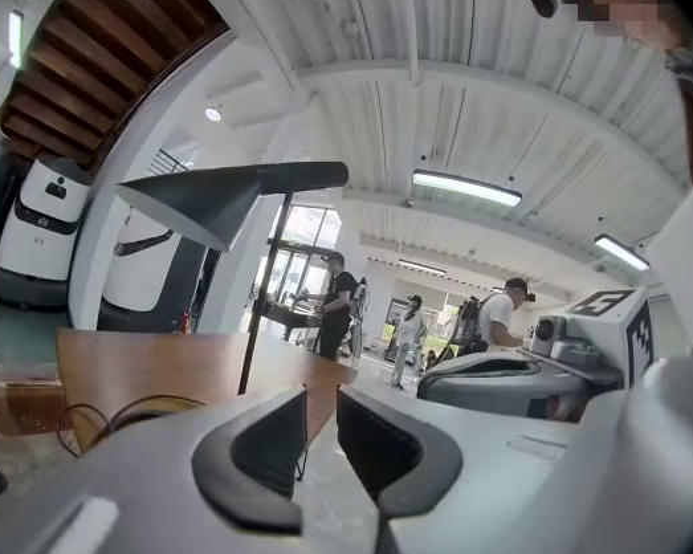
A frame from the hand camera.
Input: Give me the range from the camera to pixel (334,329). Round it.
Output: about 2.12 m
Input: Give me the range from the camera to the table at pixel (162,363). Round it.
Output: about 0.36 m
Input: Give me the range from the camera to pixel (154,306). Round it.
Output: about 1.07 m
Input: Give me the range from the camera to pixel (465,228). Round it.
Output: about 3.31 m
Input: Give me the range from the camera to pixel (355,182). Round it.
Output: about 3.00 m
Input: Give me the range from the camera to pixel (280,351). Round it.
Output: about 0.89 m
